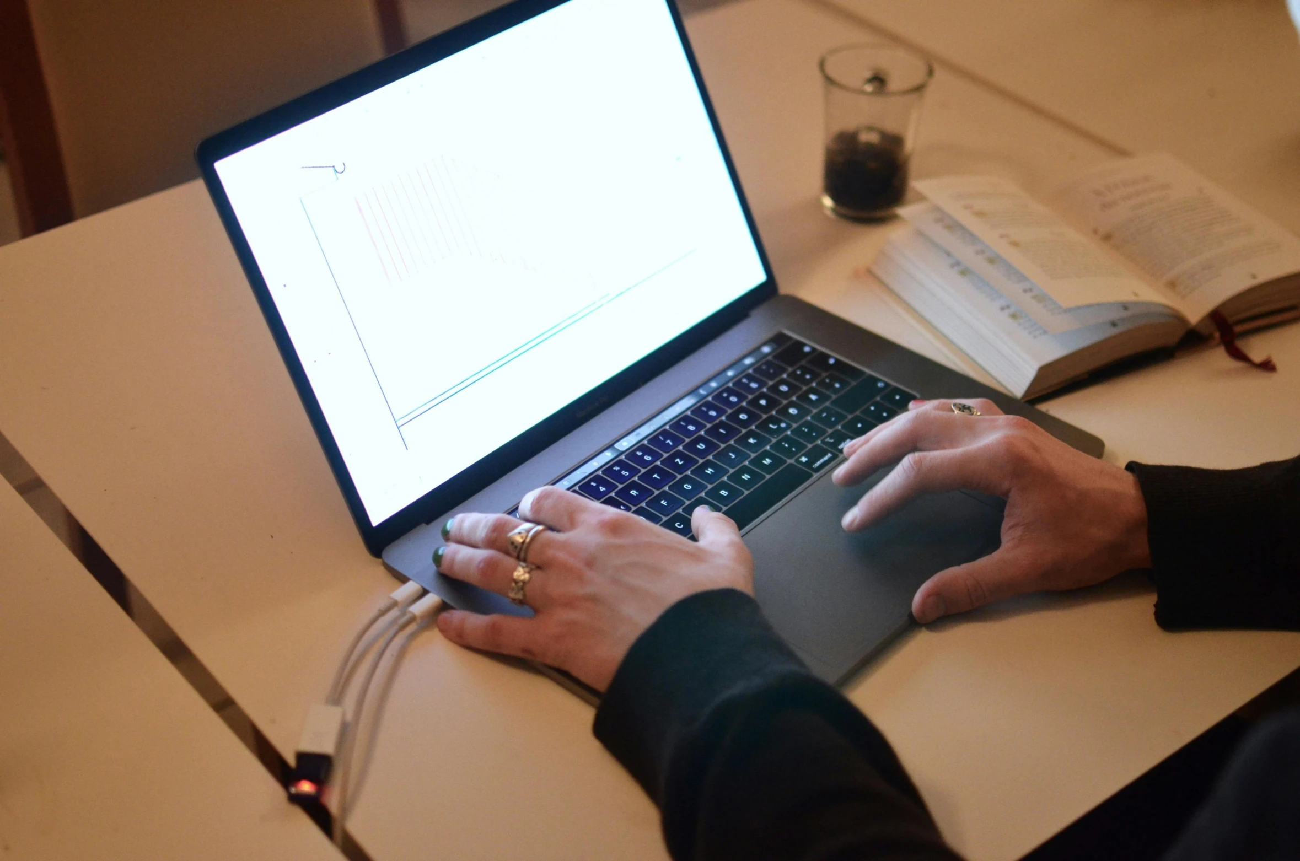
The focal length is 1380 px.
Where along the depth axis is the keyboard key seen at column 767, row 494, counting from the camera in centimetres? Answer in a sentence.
That's 71.1 centimeters.
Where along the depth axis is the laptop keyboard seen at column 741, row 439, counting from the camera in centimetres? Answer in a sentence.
That's 74.1 centimeters.
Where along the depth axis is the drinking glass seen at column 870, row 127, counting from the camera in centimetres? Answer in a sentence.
That's 94.3 centimeters.
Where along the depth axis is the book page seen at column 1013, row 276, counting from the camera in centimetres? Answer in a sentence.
That's 82.5 centimeters.
